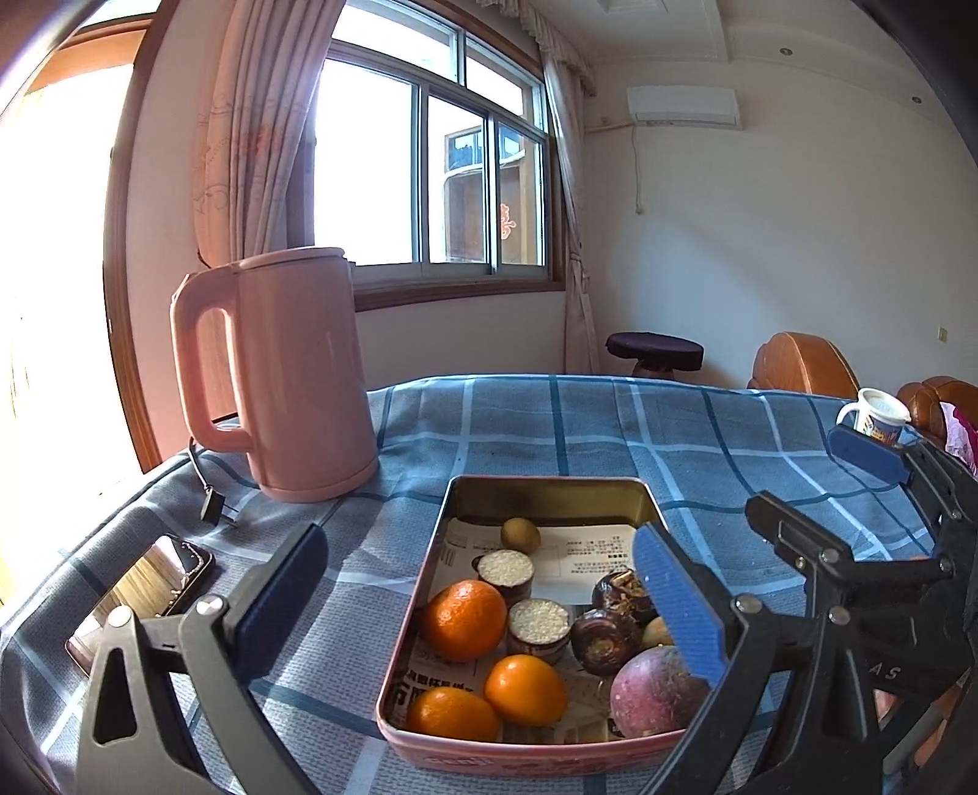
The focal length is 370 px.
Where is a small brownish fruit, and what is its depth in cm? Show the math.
Pixel: (520, 536)
Edges: (500, 529), (540, 541)
Apparent size = sqrt((540 - 500)**2 + (541 - 529)**2) = 42 px
Real size ~ 3.0 cm
Depth = focal length * real size / apparent size = 370 * 3.0 / 42 = 26.4 cm
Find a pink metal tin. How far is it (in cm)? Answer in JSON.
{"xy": [550, 484], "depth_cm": 27.4}
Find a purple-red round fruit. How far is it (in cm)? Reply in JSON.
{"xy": [658, 691], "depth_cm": 11.1}
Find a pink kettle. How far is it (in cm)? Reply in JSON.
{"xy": [293, 373], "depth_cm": 29.3}
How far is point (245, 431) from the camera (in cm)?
29.8
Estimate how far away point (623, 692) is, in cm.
12.1
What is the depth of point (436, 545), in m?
0.223
